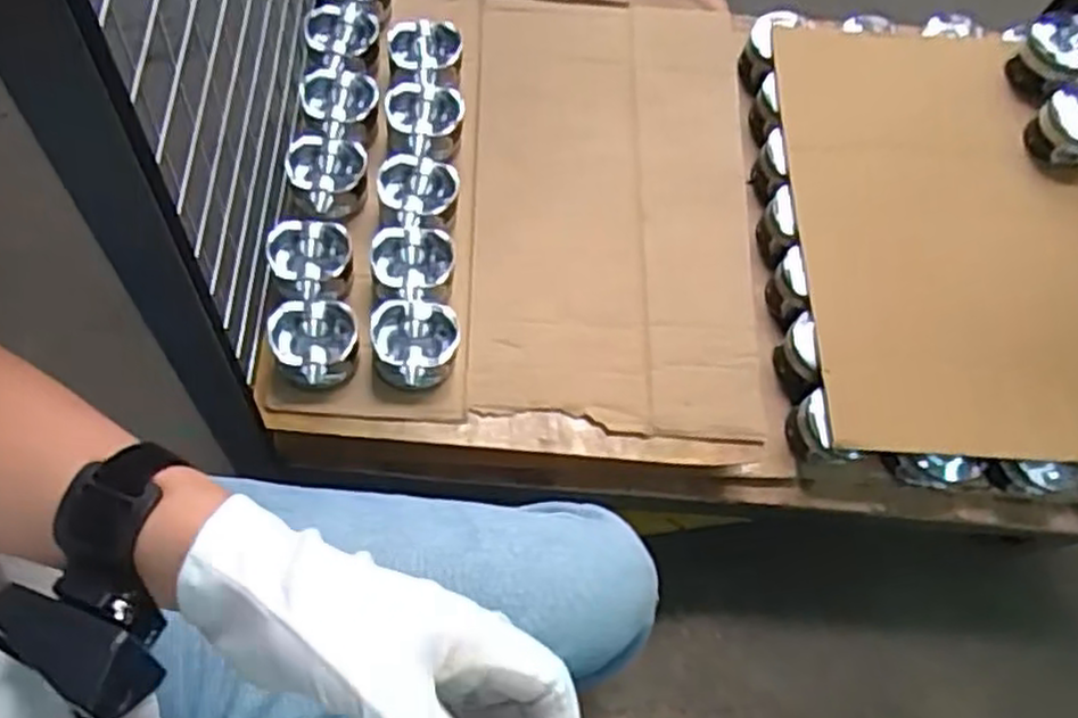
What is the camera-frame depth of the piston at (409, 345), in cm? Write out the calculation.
Opposite edges: (414, 298), (414, 393)
True span parallel to the image plane ~ 9.6 cm
Span in the image = 393 - 298 = 95 px
Focal length ~ 840 px
Distance = focal length * true span / span in the image = 840 * 9.6 / 95 = 84.9 cm
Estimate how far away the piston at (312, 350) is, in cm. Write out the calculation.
Opposite edges: (312, 297), (312, 391)
True span parallel to the image plane ~ 9.4 cm
Span in the image = 391 - 297 = 94 px
Distance = focal length * true span / span in the image = 840 * 9.4 / 94 = 84.0 cm
